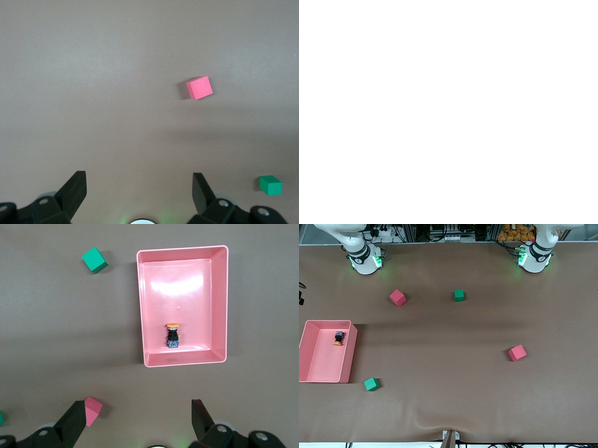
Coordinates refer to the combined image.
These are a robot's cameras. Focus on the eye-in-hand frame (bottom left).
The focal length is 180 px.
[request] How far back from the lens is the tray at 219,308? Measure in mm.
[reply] ~536 millimetres
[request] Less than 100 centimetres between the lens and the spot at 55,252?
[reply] yes
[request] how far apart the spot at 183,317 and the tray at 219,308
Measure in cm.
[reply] ~11.6 centimetres
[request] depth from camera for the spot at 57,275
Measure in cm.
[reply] ~56.4 centimetres
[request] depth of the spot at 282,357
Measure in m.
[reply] ~0.627 metres
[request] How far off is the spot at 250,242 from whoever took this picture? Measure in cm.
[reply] ~55.1 centimetres
